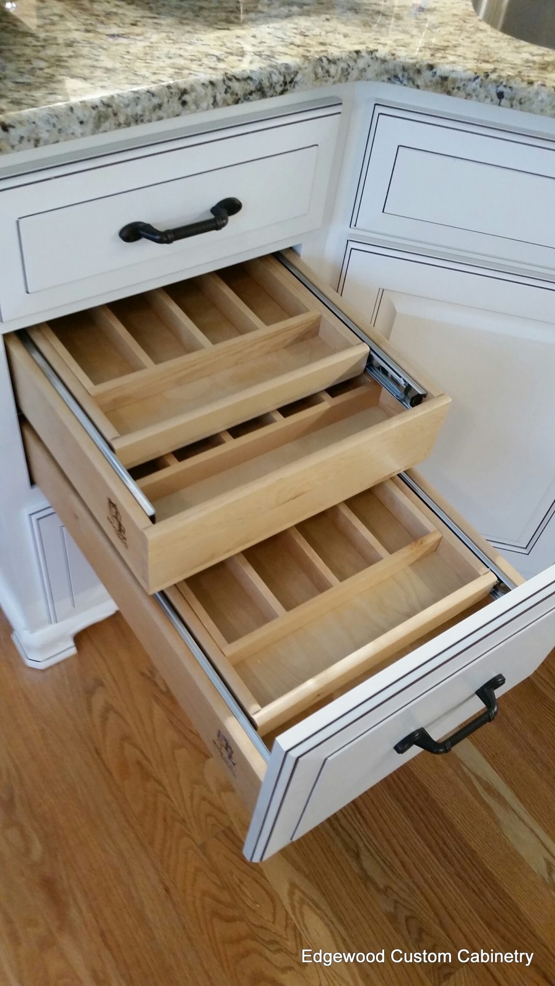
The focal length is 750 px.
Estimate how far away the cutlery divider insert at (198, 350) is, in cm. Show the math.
Edge pixels: (31, 331), (367, 352)
Physical span ~ 35.8 cm
Apparent span = sqrt((367 - 31)**2 + (352 - 331)**2) = 337 px
Depth = focal length * physical span / apparent span = 750 * 35.8 / 337 = 79.7 cm
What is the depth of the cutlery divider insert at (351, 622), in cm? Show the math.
Edge pixels: (218, 673), (452, 532)
Physical span ~ 27.3 cm
Apparent span = sqrt((452 - 218)**2 + (673 - 532)**2) = 273 px
Depth = focal length * physical span / apparent span = 750 * 27.3 / 273 = 75.0 cm
